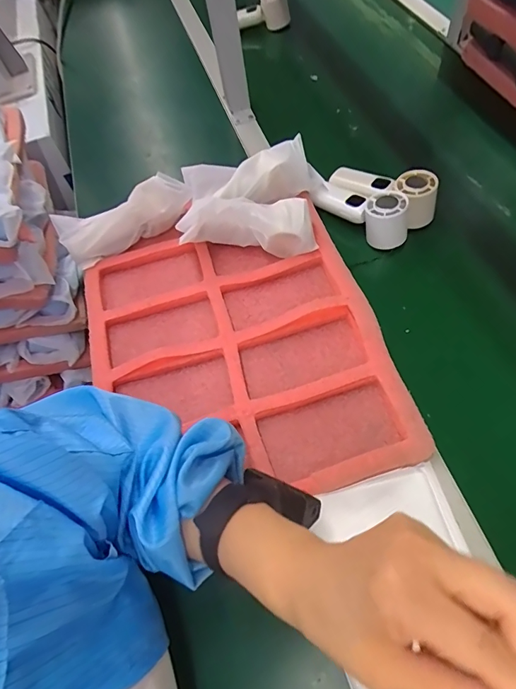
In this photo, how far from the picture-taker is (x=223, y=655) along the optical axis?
348 millimetres

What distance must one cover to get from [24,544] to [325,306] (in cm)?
36.7

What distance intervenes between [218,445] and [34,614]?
15.9cm

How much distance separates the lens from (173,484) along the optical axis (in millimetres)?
300

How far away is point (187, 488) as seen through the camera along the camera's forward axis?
0.989 ft

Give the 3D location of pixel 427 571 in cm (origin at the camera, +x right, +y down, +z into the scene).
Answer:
(7.7, 10.3, 18.5)

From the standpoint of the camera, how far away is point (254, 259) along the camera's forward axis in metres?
0.56

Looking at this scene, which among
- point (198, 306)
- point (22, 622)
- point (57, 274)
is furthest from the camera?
point (57, 274)

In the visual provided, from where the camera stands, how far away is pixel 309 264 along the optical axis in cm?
54.1

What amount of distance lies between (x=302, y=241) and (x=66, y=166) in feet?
1.76

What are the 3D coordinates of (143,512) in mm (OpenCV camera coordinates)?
(-81, 119, 291)

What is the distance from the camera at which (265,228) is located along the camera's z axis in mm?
541

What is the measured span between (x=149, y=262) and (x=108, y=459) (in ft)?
1.15

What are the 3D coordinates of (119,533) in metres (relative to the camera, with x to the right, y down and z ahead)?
(-0.105, 0.143, 0.310)

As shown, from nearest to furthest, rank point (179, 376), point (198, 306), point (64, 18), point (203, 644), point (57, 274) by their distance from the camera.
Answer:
point (203, 644) < point (179, 376) < point (198, 306) < point (57, 274) < point (64, 18)

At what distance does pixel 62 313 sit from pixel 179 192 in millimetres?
269

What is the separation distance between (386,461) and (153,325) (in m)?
0.33

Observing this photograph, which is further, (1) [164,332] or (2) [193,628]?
(1) [164,332]

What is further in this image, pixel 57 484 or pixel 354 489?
pixel 354 489

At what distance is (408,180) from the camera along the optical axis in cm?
55.2

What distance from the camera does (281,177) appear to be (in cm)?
57.5

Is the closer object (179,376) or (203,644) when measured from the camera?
(203,644)

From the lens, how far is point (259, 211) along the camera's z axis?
0.53m
